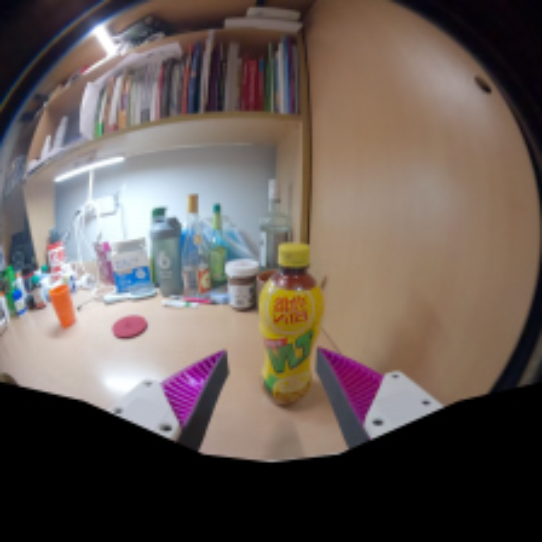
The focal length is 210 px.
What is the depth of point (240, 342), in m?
0.382
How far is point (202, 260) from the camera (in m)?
0.525
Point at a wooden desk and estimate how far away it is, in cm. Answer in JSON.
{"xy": [146, 364], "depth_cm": 28.8}
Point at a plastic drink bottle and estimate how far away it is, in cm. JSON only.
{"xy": [291, 325], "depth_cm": 19.8}
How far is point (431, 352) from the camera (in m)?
0.164
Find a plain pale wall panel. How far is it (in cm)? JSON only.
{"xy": [412, 170], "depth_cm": 17.7}
